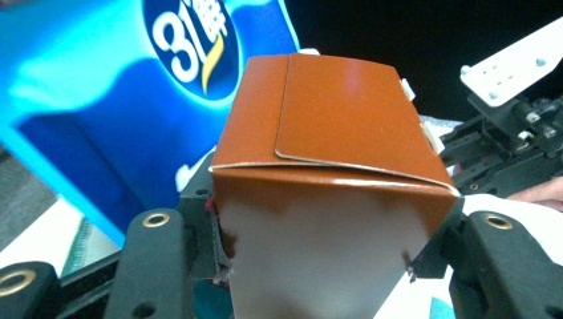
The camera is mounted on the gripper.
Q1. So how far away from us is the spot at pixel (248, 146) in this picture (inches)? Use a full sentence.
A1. The photo places the spot at pixel (248, 146) at a depth of 2.7 inches.

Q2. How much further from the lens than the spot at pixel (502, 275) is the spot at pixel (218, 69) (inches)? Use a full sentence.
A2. The depth of the spot at pixel (218, 69) exceeds that of the spot at pixel (502, 275) by 3.5 inches.

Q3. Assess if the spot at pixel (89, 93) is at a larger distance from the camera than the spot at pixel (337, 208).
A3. yep

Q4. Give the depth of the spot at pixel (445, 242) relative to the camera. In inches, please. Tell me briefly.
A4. The depth of the spot at pixel (445, 242) is 3.1 inches.

